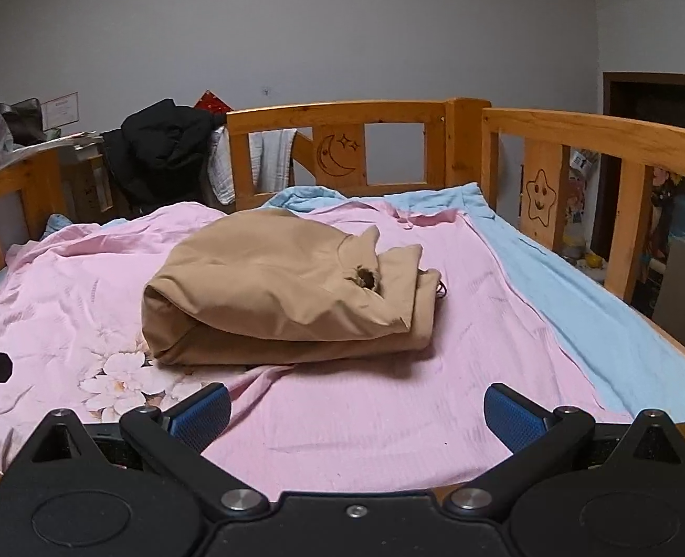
Is point column 341, row 257 or is point column 526, row 476 the farther one from the camera? Answer: point column 341, row 257
Is point column 634, row 135 or is point column 65, row 168 the farther one from the camera? Answer: point column 65, row 168
Is point column 450, row 314 or is point column 557, row 212 the farther one from the camera? Answer: point column 557, row 212
What's the z-distance of point column 58, row 447 from the camera? Answer: ~6.9cm
